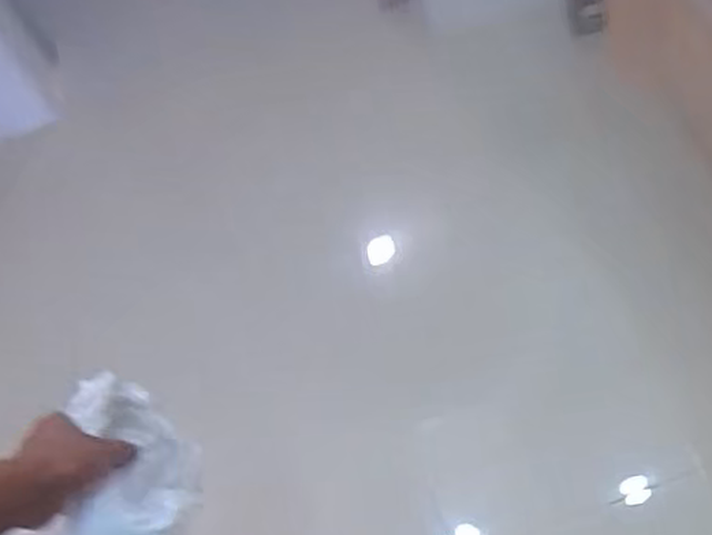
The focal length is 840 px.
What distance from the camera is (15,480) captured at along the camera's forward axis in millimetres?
645

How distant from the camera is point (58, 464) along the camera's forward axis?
666 mm

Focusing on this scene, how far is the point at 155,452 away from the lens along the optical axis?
80.5 centimetres

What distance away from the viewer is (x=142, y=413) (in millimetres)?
826

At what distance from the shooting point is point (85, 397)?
0.79 metres

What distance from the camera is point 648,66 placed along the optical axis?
1.77 meters

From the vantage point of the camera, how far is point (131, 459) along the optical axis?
790mm

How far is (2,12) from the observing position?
6.554ft

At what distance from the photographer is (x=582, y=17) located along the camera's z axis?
204.8cm
